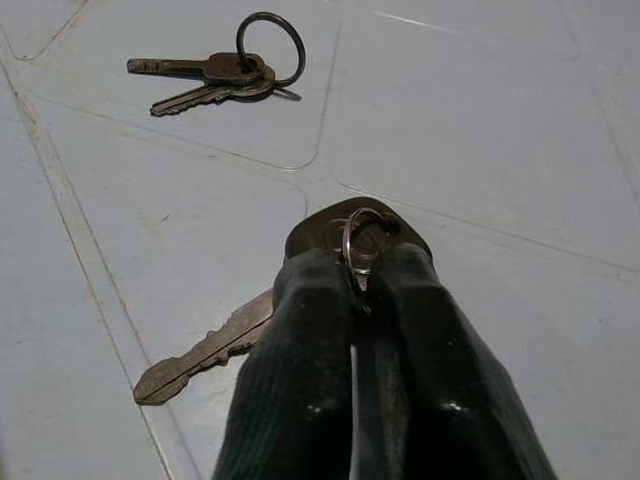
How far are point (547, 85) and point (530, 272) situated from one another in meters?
0.107

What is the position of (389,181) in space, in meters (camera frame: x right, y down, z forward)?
(0.022, -0.019, 0.145)

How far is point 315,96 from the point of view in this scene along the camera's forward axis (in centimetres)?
16.7

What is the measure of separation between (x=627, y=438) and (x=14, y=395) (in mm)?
137

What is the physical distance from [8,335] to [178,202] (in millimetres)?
53

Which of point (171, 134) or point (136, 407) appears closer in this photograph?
point (136, 407)

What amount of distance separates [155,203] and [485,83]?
14.2 cm

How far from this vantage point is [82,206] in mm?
126

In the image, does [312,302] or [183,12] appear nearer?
[312,302]

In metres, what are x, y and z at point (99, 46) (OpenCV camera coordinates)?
(-0.086, -0.075, 0.171)

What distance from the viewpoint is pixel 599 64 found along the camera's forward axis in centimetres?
21.5

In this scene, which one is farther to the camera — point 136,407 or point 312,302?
point 136,407

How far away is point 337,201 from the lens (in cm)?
13.8

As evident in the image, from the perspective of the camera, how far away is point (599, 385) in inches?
4.37

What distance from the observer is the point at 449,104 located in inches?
6.90

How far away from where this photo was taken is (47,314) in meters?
0.106

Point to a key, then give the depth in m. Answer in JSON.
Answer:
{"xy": [209, 351], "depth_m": 0.104}

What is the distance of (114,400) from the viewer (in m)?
0.096
